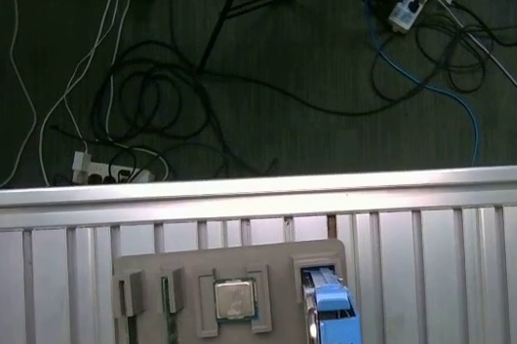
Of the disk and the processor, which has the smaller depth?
disk
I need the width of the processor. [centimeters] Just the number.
3.3
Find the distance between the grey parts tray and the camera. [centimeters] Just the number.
34.5
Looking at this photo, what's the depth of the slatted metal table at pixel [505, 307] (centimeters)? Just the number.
35.9
